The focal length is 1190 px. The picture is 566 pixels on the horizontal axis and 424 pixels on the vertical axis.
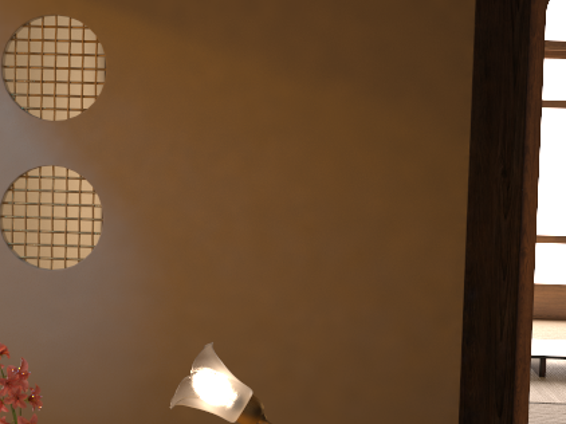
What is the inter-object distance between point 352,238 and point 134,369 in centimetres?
102

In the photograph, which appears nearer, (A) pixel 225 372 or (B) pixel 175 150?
(B) pixel 175 150

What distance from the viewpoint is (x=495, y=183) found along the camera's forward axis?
466cm

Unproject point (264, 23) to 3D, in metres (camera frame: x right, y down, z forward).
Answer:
(-0.07, -0.74, 4.67)

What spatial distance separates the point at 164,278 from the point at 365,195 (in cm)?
87

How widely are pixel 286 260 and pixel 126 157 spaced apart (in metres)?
0.76

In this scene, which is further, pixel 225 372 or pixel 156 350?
pixel 225 372

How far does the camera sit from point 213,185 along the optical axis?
471cm

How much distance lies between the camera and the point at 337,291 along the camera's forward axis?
4714mm

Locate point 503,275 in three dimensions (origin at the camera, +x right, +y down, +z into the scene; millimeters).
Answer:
(867, 251, 4680)

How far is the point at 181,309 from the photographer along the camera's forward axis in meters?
4.74

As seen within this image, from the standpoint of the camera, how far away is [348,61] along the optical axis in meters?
4.67

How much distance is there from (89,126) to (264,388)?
126 cm

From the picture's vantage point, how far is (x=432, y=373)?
15.5 feet

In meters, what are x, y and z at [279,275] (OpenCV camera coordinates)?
(-0.01, 0.25, 4.72)

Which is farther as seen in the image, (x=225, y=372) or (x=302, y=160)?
(x=225, y=372)

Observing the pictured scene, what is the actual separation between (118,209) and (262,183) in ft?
1.91

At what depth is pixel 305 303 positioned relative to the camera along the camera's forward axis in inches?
186

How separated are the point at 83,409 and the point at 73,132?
112 centimetres

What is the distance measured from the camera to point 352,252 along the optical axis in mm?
4704

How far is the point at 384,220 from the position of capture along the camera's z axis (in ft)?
15.4
